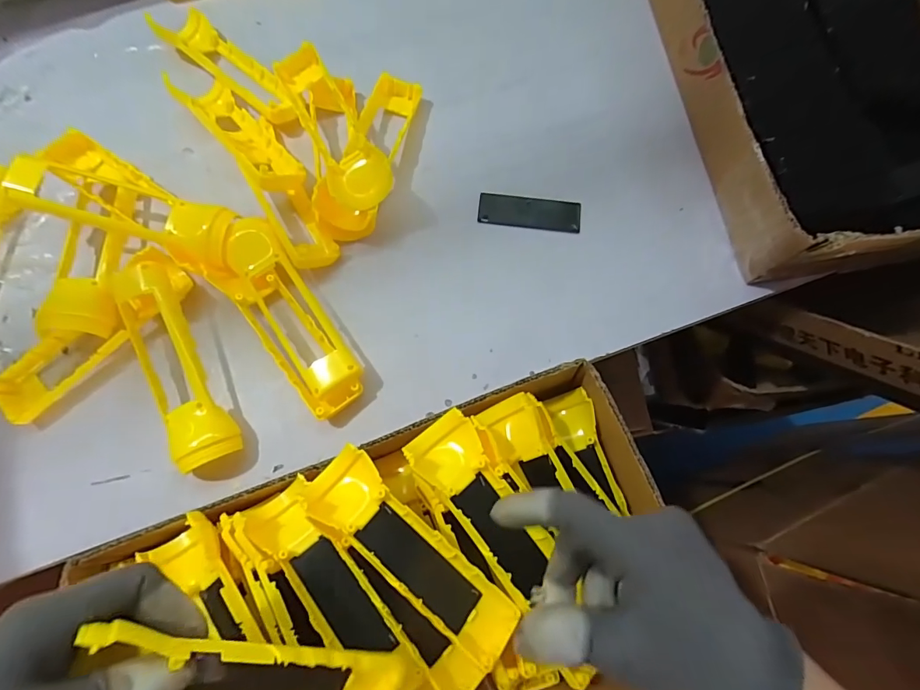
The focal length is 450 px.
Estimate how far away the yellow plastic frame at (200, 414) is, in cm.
35.1
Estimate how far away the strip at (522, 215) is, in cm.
40.6
